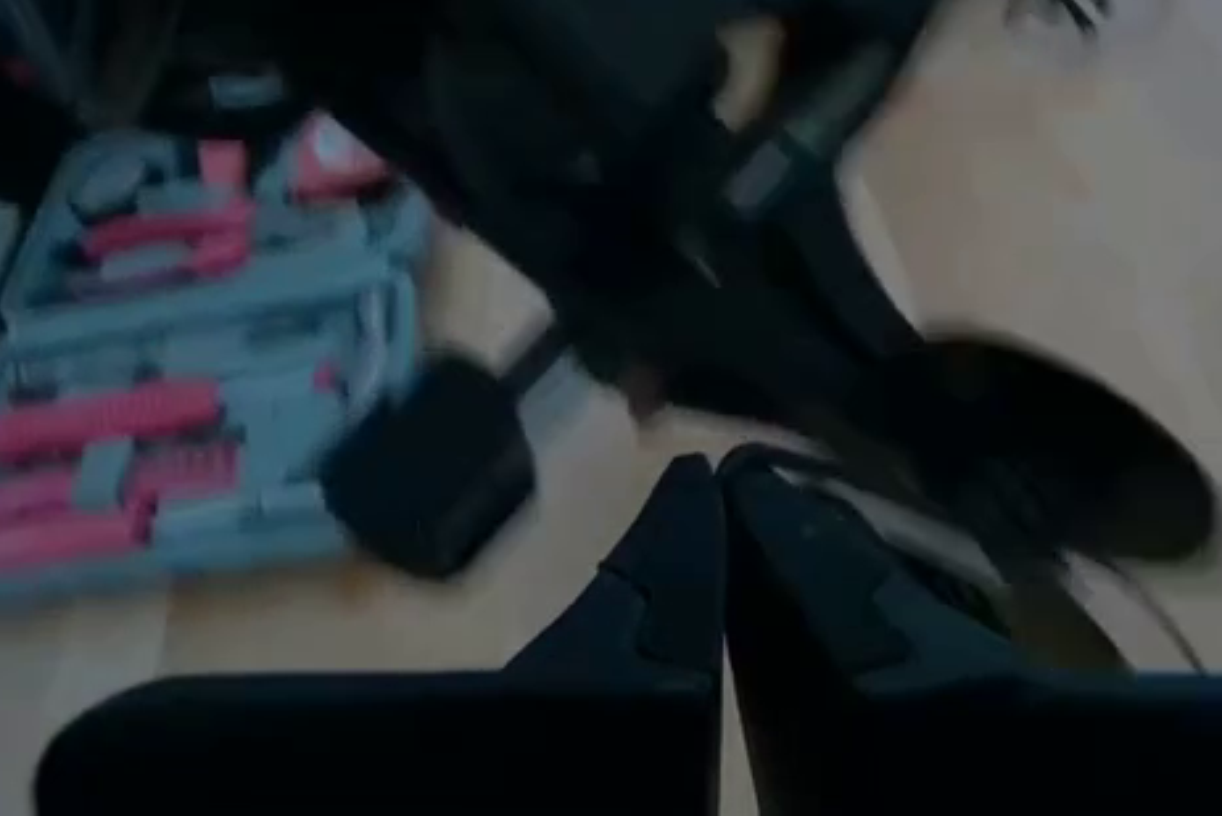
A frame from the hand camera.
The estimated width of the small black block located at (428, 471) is 38 mm.
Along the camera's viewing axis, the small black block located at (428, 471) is 151 mm out.
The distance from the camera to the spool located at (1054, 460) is 171 mm.
